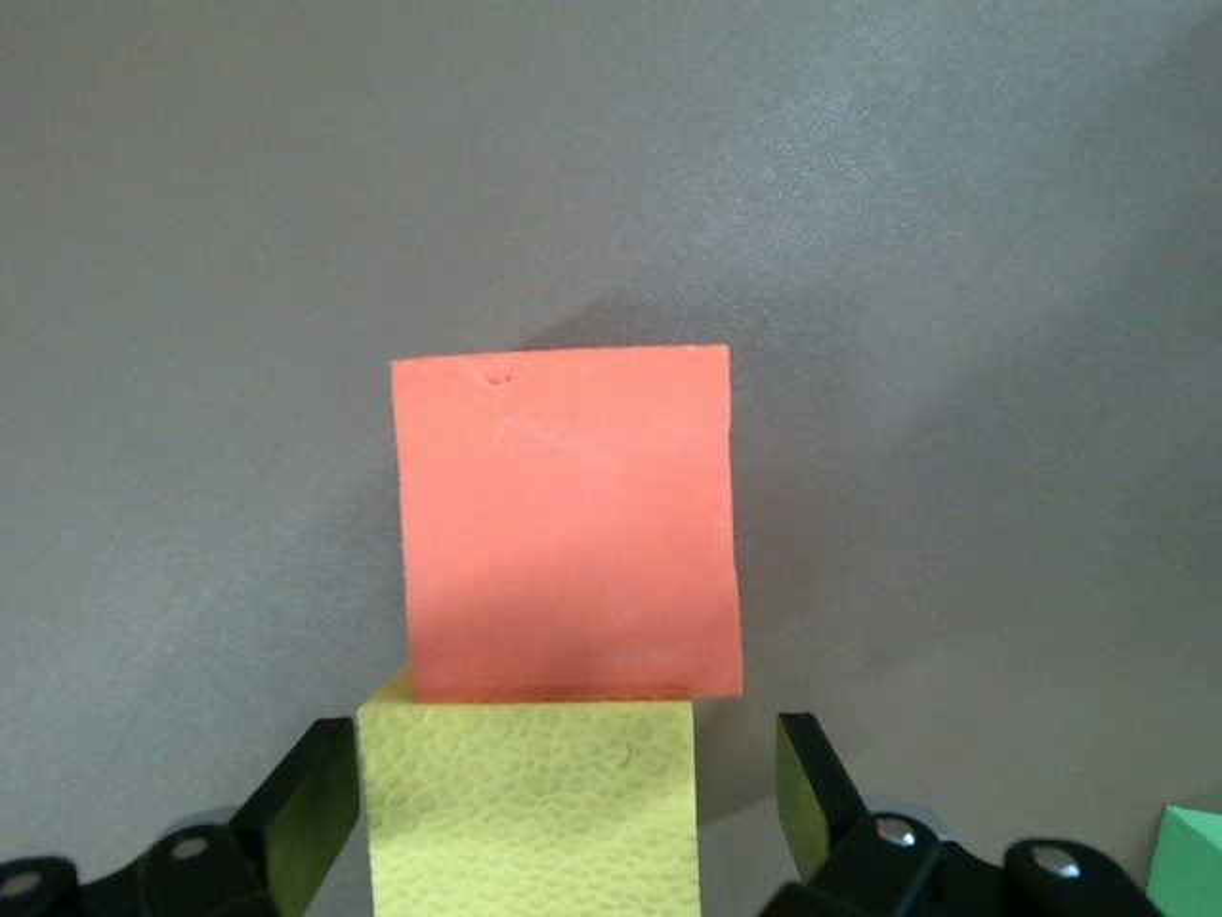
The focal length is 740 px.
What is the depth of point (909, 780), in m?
0.19
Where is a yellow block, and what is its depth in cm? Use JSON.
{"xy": [531, 810], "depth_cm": 13.1}
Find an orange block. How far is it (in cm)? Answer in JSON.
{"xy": [566, 507], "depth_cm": 12.8}
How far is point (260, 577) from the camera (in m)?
0.20
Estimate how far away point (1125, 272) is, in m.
0.17
